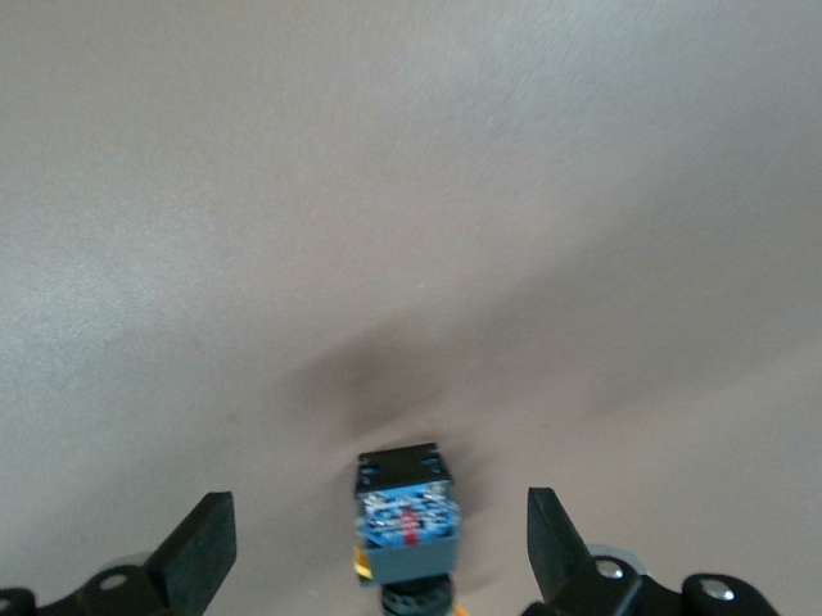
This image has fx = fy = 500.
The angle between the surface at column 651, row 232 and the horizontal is 0°.
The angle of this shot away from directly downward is 13°.
